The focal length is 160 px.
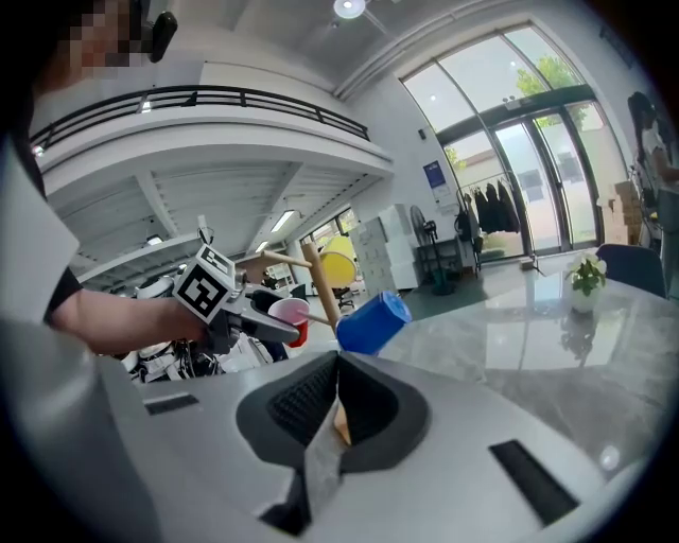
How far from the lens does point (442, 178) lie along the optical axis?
7.801 ft

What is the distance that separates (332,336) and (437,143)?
158.56 inches

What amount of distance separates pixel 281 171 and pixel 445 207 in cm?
290.5

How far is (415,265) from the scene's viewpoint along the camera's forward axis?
2.841 meters

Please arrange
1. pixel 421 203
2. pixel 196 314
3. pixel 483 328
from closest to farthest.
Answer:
pixel 196 314
pixel 483 328
pixel 421 203

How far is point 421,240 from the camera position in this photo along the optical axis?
2.377m

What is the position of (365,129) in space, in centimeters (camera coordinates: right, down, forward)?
(51.6, -328.0, 292.1)

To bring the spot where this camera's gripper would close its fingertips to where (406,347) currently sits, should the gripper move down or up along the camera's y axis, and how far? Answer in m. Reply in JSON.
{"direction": "down", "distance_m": 0.167}

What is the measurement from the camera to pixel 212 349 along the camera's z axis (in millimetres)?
202

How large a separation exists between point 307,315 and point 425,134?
3.728 metres

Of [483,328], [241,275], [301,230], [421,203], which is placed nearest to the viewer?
[241,275]

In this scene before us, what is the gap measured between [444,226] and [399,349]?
9.929 ft

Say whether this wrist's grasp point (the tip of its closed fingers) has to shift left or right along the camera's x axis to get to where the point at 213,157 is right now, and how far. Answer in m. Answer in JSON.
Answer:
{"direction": "left", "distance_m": 1.234}

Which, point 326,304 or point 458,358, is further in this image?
point 458,358

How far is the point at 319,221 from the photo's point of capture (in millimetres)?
4789

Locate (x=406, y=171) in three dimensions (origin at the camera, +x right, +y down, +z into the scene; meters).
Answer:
(1.283, -2.041, 2.767)

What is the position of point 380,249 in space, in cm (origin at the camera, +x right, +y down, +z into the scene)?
(79.5, -48.9, 331.9)

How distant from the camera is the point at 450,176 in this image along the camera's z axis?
228.1 centimetres

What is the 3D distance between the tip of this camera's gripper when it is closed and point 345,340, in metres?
0.085

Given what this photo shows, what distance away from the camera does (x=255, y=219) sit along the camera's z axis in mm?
3444

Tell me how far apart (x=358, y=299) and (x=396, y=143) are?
378.0cm

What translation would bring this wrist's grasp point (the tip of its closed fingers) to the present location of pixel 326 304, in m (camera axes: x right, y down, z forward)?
(-0.016, -0.008, 0.111)

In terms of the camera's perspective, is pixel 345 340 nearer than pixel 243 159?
Yes

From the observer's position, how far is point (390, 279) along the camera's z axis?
334.6cm

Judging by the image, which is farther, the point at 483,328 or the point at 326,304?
the point at 483,328

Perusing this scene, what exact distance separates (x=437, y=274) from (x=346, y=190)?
9.645 feet

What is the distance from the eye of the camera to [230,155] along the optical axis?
3.865ft
